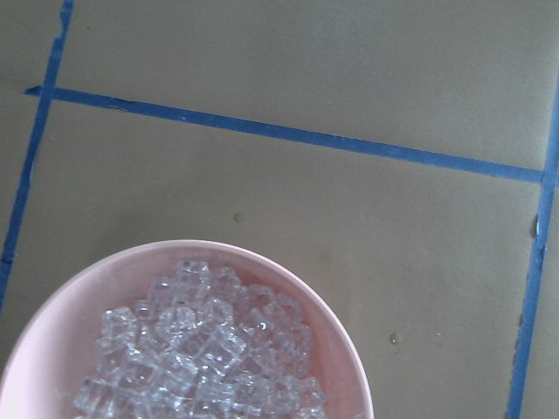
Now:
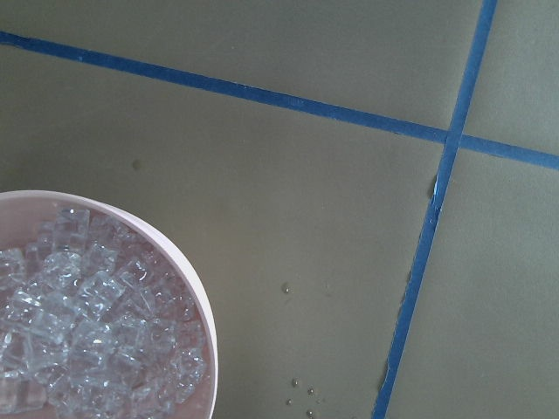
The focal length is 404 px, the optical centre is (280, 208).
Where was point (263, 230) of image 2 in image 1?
[368, 278]
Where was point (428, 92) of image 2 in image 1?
[520, 135]
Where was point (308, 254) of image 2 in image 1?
[416, 301]
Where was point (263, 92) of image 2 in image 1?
[361, 143]
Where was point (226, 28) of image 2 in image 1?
[323, 85]
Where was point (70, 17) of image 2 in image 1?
[174, 81]
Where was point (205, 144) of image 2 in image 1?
[306, 194]
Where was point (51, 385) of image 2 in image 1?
out of view
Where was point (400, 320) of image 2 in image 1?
[516, 367]
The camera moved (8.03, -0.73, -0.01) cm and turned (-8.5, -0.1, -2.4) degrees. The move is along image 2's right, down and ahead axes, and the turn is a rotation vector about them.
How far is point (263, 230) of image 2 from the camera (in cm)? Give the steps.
Same point in image 1: (368, 278)
Lens distortion: small
Without the rotation = (368, 278) rotated by (8.5, 0.1, 2.4) degrees = (366, 221)
Shift in x = 366 - 263 = 103 px
Pixels from centre = 366 - 280 = 86 px
Depth = (focal length * move right - pixels from centre * move ahead) / shift = (404 * 8.03 - 86 * (-0.01)) / 103 = (3244.12 - (-0.86)) / 103 = 3244.98 / 103 = 31.5 cm
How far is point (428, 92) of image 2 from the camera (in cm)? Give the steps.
Same point in image 1: (520, 135)
Lens distortion: small
Without the rotation = (520, 135) rotated by (8.5, 0.1, 2.4) degrees = (534, 82)
Shift in x = 534 - 428 = 106 px
Pixels from centre = 534 - 280 = 254 px
Depth = (focal length * move right - pixels from centre * move ahead) / shift = (404 * 8.03 - 254 * (-0.01)) / 106 = (3244.12 - (-2.54)) / 106 = 3246.66 / 106 = 30.6 cm
